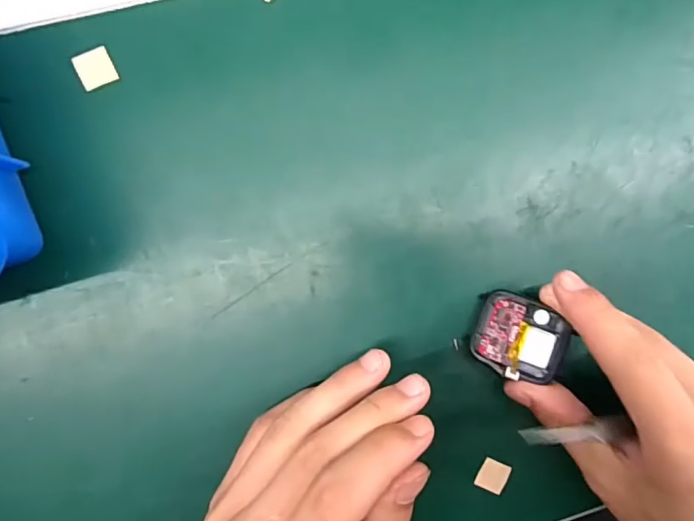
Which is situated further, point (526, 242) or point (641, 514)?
point (526, 242)

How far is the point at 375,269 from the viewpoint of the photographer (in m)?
0.25

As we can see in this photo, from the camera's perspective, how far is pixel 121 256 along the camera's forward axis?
0.25 m

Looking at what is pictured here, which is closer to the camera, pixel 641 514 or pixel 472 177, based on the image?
pixel 641 514

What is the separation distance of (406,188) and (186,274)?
0.11 meters

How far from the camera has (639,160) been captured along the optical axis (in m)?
0.24

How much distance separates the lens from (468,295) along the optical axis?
24.6 cm

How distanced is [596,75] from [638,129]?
3.5 centimetres

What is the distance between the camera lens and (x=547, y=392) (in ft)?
0.72

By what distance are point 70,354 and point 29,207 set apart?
68 millimetres

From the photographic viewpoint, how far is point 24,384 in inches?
9.94

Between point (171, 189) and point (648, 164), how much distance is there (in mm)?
235

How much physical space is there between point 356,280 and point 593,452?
0.14 metres

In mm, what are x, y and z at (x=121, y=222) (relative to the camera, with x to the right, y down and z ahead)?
(-102, -17, 252)

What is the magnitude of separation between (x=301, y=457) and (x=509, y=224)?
145mm

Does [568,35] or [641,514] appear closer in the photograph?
[641,514]

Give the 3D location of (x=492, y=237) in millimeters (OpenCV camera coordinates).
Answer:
(74, -11, 244)

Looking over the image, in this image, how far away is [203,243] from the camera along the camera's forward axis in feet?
0.82

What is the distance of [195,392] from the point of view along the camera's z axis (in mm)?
253

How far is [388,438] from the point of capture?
0.579ft

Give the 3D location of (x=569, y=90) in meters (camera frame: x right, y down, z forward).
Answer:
(0.112, -0.085, 0.239)
